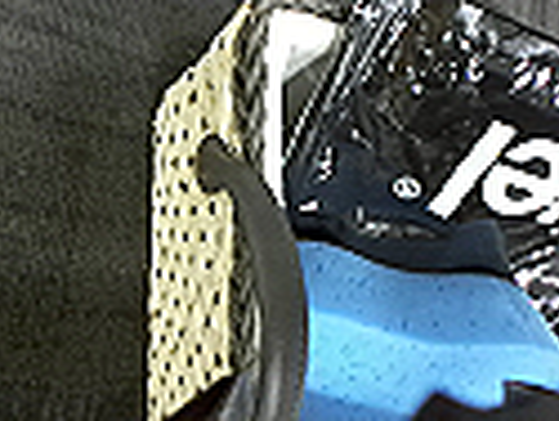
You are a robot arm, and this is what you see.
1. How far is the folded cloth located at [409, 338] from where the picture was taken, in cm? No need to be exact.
23 centimetres
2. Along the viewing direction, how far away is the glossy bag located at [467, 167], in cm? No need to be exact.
22 centimetres
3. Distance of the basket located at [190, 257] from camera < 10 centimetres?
No
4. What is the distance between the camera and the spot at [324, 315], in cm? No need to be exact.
22 centimetres
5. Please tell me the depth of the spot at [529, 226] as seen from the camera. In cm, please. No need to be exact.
25 centimetres
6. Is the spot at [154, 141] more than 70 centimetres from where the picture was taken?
No
